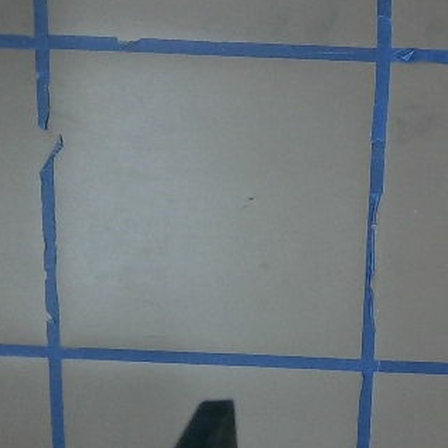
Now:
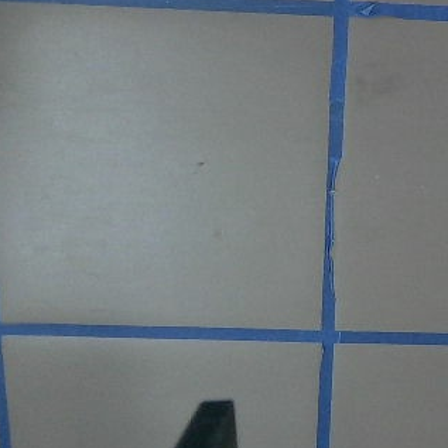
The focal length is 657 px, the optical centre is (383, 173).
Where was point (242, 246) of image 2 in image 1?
[288, 277]
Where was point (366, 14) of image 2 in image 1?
[407, 60]
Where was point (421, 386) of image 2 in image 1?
out of view
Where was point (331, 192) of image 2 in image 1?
[372, 227]
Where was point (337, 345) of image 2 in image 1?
[376, 374]
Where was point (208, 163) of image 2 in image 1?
[258, 198]
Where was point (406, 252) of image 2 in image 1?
[443, 284]
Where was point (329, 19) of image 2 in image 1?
[372, 64]
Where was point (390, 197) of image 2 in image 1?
[428, 231]
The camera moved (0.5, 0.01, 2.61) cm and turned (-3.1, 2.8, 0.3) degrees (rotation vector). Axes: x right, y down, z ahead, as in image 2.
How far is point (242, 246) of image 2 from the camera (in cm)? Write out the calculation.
Match in image 1: (288, 277)
Lens distortion: small
With the camera's turn undone = (288, 277) rotated by (3.1, -2.8, -0.3) degrees = (256, 242)
Disparity in x = 256 − 242 = 14 px
Pixels from centre = 256 − 383 = -127 px
Depth = (focal length × move right − pixels from centre × move ahead) / disparity = (657 × 0.5 − (-127) × 2.61) / 14 = (328.5 − (-331.47)) / 14 = 659.97 / 14 = 47.1 cm
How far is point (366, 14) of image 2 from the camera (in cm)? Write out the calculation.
Match in image 1: (407, 60)
Lens distortion: small
With the camera's turn undone = (407, 60) rotated by (3.1, -2.8, -0.3) degrees = (374, 23)
Disparity in y = 23 − 14 = 9 px, too small to triangulate
Depth by eye ≈ 43.9 cm
